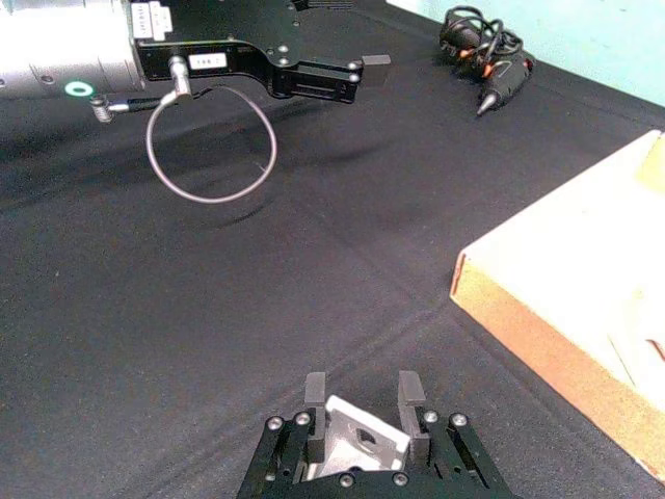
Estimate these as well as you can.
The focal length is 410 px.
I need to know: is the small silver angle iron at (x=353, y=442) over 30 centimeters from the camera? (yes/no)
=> no
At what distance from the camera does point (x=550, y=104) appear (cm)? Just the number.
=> 40.1
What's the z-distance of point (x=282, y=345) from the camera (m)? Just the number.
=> 0.226
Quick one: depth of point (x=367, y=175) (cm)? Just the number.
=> 33.0
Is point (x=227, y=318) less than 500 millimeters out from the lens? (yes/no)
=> yes
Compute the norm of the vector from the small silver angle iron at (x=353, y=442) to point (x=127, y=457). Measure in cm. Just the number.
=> 11.1
